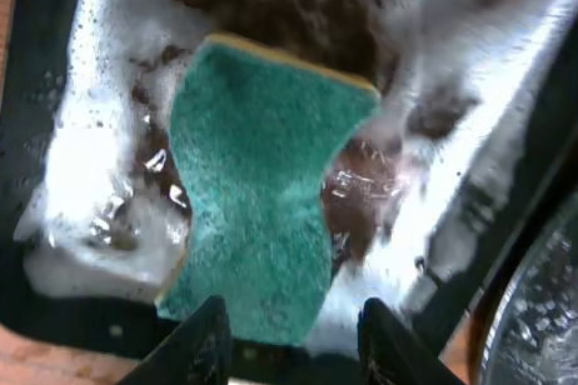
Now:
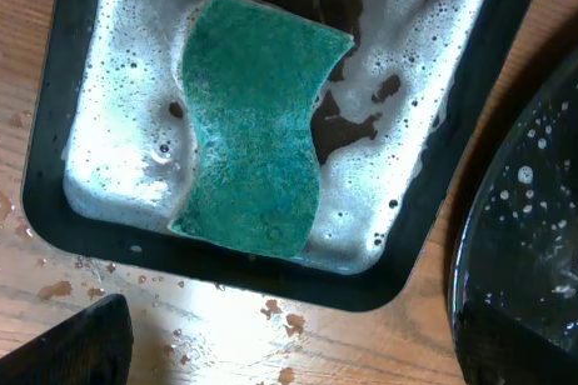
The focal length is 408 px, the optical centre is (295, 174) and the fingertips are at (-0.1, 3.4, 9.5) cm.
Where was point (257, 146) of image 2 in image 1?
[257, 226]
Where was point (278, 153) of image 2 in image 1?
[282, 227]
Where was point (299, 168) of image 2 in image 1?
[306, 241]
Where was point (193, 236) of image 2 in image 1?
[183, 319]
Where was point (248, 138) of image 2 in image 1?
[248, 216]
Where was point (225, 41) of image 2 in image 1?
[221, 103]
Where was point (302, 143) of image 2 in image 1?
[309, 213]
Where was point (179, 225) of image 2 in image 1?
[166, 308]
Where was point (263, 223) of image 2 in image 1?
[264, 307]
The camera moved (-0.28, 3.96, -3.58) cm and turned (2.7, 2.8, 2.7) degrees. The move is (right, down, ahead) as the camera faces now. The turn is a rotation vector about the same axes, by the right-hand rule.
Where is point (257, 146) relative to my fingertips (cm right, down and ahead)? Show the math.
Match in image 1: (257, 226)
Lens distortion: small
Corrected for the turn = (257, 226) rotated by (-2.7, -2.8, -2.7) degrees = (239, 248)
Parallax in y = 248 - 146 = 102 px
Pixels from centre = 248 - 174 = 74 px
Depth = (focal length × move down - pixels from centre × move ahead) / parallax = (408 × 3.96 - 74 × (-3.58)) / 102 = (1615.68 - (-264.92)) / 102 = 1880.6 / 102 = 18.4 cm
Right of the camera = (x - centre x) × depth / focal length = (257 - 295) × 18.4 / 408 = -1.7 cm
Down from the camera = (y - centre y) × depth / focal length = (146 - 174) × 18.4 / 408 = -1.3 cm
From the fingertips = (right, down, depth) - fingertips = (-1.7, -1.3, 18.4) - (-0.1, 3.4, 9.5) = (-1.6, -4.7, 8.9) cm
Between the fingers? no
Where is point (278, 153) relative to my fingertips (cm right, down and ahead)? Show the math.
Match in image 1: (282, 227)
Lens distortion: small
Corrected for the turn = (282, 227) rotated by (-2.7, -2.8, -2.7) degrees = (265, 248)
Parallax in y = 248 - 153 = 95 px
Pixels from centre = 248 - 174 = 74 px
Depth = (focal length × move down - pixels from centre × move ahead) / parallax = (408 × 3.96 - 74 × (-3.58)) / 95 = (1615.68 - (-264.92)) / 95 = 1880.6 / 95 = 19.8 cm
Right of the camera = (x - centre x) × depth / focal length = (278 - 295) × 19.8 / 408 = -0.8 cm
Down from the camera = (y - centre y) × depth / focal length = (153 - 174) × 19.8 / 408 = -1.0 cm
From the fingertips = (right, down, depth) - fingertips = (-0.8, -1.0, 19.8) - (-0.1, 3.4, 9.5) = (-0.7, -4.4, 10.3) cm
Between the fingers? no
